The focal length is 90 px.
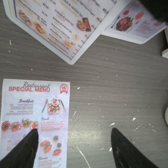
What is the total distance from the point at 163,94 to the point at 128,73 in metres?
0.15

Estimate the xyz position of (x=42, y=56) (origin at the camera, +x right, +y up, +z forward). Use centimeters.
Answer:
(-9.4, 5.8, 20.1)

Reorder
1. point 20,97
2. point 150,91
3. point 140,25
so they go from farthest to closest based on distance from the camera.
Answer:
point 150,91
point 140,25
point 20,97

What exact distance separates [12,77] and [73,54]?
0.14 meters

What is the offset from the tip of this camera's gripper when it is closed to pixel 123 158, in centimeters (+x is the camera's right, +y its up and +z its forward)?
(4.3, -0.9, -1.4)

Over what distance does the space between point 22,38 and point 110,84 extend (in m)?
0.24

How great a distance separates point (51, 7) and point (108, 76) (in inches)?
7.68

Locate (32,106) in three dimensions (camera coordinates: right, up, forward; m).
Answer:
(-0.109, -0.045, 0.190)

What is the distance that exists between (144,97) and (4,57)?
0.38 m

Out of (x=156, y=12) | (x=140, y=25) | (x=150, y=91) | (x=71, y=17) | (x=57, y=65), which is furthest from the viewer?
(x=150, y=91)

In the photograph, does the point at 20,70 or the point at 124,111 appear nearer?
the point at 20,70

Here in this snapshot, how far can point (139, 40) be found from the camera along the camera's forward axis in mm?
298

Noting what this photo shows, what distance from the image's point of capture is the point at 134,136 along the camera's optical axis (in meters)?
0.29

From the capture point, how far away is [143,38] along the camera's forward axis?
11.48 inches

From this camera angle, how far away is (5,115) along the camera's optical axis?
6.66 inches

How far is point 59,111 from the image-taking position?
0.21 metres

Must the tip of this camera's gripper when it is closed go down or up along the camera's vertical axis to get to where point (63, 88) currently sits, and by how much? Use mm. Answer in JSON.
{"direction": "up", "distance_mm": 37}

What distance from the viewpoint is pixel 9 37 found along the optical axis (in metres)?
0.18

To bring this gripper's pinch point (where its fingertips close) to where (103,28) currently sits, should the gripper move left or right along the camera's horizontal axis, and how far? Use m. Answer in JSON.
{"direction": "right", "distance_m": 0.038}

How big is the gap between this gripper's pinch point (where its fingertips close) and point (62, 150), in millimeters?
151

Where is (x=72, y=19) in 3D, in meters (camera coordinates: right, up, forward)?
(-0.018, 0.091, 0.138)

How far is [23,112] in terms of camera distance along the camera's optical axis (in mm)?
182

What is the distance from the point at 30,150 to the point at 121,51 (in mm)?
295

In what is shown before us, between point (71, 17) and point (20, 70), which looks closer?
point (71, 17)

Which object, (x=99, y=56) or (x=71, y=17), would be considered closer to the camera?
(x=71, y=17)

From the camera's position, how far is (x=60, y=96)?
0.693 feet

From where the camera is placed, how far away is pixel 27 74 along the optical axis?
0.620 feet
